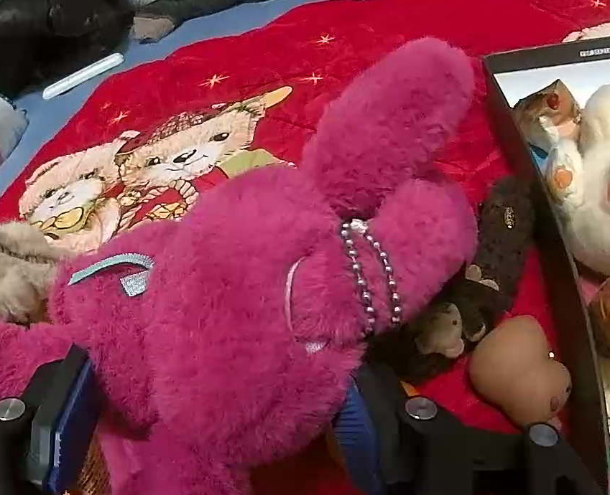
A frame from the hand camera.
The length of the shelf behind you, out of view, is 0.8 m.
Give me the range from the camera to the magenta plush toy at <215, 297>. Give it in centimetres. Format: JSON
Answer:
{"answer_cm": 9.3}
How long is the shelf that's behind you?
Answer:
0.8 m
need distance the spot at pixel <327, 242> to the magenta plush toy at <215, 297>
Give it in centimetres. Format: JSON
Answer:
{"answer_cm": 2.8}
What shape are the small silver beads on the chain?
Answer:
The beads are round, like little balls.
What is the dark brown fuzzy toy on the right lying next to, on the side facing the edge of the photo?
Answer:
It is lying next to an open box with toys in it.
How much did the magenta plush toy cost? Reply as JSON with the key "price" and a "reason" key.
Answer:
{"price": null, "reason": "The photo doesn't show what the toy cost, so I can't tell."}
